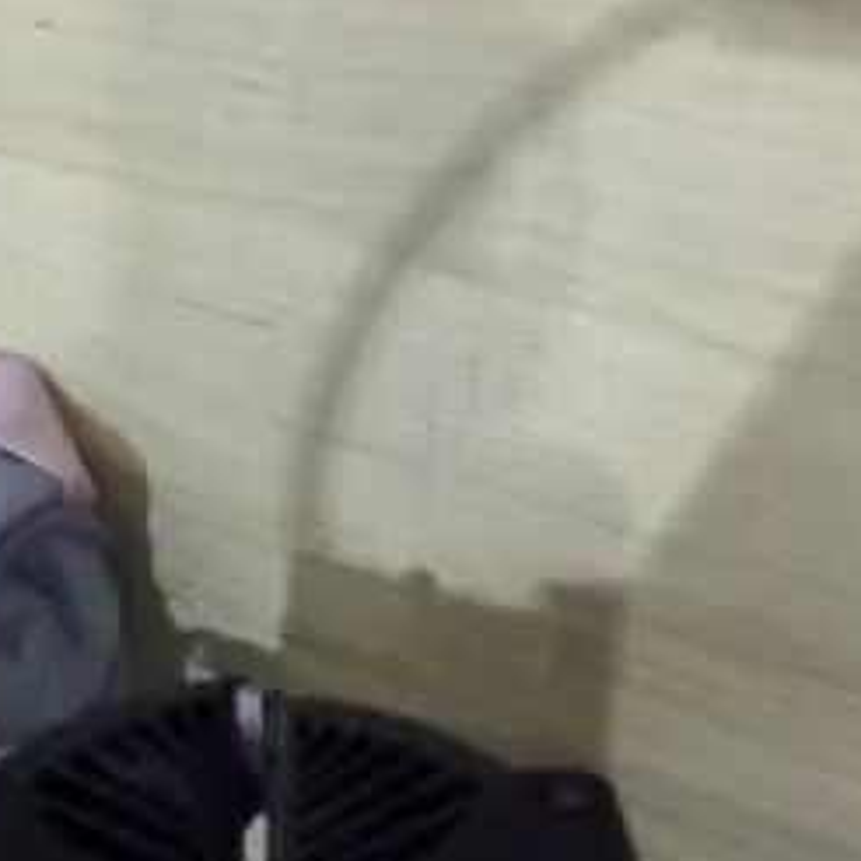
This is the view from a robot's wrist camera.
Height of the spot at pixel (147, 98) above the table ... 0.0 cm
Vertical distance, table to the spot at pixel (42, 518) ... 3.0 cm
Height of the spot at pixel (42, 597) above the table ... 3.3 cm
